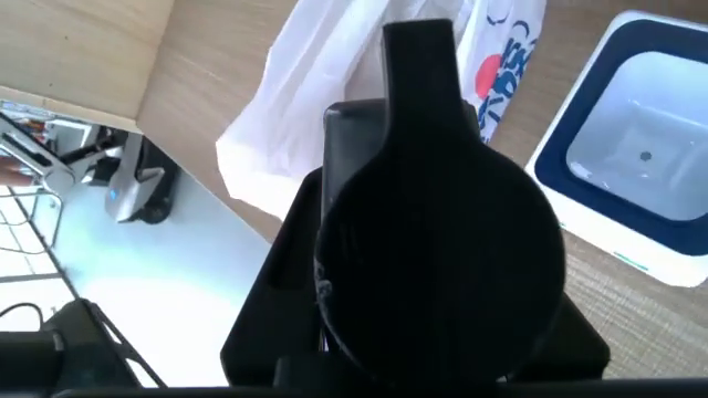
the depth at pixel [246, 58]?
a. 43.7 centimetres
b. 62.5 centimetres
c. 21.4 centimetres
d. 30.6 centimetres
a.
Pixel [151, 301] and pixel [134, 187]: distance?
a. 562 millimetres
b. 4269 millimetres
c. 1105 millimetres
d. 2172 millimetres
a.
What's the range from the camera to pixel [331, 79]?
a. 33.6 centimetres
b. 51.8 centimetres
a.
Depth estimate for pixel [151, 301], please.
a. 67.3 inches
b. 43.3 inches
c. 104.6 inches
a.
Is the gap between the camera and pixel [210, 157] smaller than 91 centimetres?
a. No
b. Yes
b.
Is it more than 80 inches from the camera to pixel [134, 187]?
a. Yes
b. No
b.
